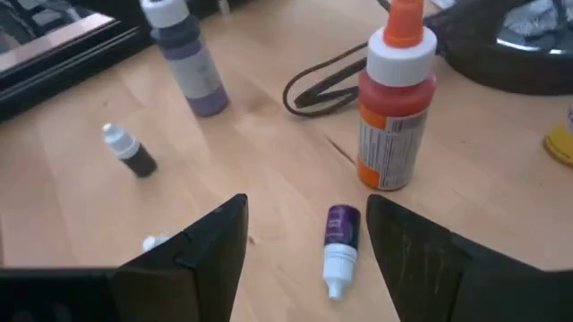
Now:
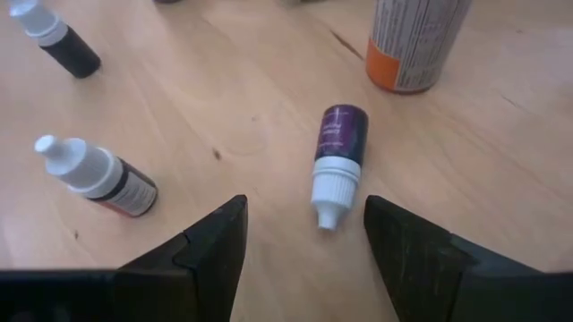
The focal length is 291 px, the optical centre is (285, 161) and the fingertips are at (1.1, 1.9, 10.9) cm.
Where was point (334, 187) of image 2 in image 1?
[339, 267]
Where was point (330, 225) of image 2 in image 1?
[338, 295]
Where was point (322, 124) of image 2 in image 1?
[328, 218]
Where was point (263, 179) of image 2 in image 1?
[286, 259]
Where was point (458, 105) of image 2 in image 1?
[424, 199]
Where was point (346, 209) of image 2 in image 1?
[348, 283]
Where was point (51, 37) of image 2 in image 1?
[128, 153]
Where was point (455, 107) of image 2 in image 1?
[422, 200]
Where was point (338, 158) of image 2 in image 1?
[341, 245]
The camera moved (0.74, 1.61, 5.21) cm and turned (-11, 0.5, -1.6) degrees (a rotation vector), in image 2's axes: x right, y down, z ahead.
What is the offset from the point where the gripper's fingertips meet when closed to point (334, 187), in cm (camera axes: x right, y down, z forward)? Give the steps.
In image 1: (339, 267)
Lens distortion: small
Corrected for the turn = (339, 267) rotated by (11, -0.5, 1.6) degrees = (332, 208)
Disparity in y = 208 − 187 = 21 px
Pixels from centre = 208 − 161 = 47 px
Depth = (focal length × move down − pixels from centre × move ahead) / disparity = (291 × 1.61 − 47 × 5.21) / 21 = (468.51 − 244.87) / 21 = 223.64 / 21 = 10.6 cm
Right of the camera = (x − centre x) × depth / focal length = (334 − 285) × 10.6 / 291 = 1.8 cm
Down from the camera = (y − centre y) × depth / focal length = (187 − 161) × 10.6 / 291 = 0.9 cm
Offset = (right, down, depth) − fingertips = (1.8, 0.9, 10.6) − (1.1, 1.9, 10.9) = (0.7, -1.0, -0.3) cm
Would closing now pinch that exact spot? yes
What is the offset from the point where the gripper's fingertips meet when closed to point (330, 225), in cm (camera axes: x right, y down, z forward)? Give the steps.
In image 1: (338, 295)
Lens distortion: small
Corrected for the turn = (338, 295) rotated by (11, -0.5, 1.6) degrees = (329, 233)
Disparity in y = 233 − 225 = 8 px, too small to triangulate
Depth by eye ≈ 10.2 cm
Right of the camera = (x − centre x) × depth / focal length = (330 − 285) × 10.2 / 291 = 1.6 cm
Down from the camera = (y − centre y) × depth / focal length = (225 − 161) × 10.2 / 291 = 2.2 cm
Offset = (right, down, depth) − fingertips = (1.6, 2.2, 10.2) − (1.1, 1.9, 10.9) = (0.5, 0.3, -0.7) cm
Would closing now pinch that exact spot? yes
